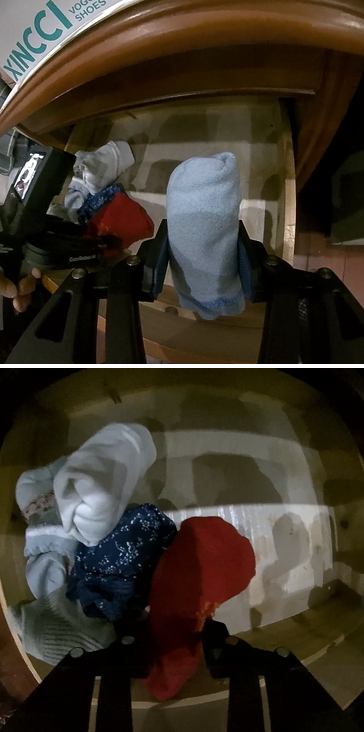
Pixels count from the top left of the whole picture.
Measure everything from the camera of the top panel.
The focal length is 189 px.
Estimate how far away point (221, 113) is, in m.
0.29
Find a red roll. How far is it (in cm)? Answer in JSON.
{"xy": [123, 223], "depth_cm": 21.7}
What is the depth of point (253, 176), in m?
0.24
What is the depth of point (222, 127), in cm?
28.4
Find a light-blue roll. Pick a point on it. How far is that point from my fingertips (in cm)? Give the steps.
Where the fingertips would meet: pixel (203, 228), depth ~ 12.9 cm
Light-blue roll: pixel (205, 232), depth ~ 8.8 cm
Forward = object depth - fingertip depth = 8.8 - 12.9 = -4.1 cm
Right of the fingertips ~ 0.1 cm
Down from the fingertips ~ -1.0 cm
Straight-line distance = sqrt(forward**2 + right**2 + down**2) = sqrt((-4.1)**2 + 0.1**2 + (-1.0)**2) = 4.2 cm
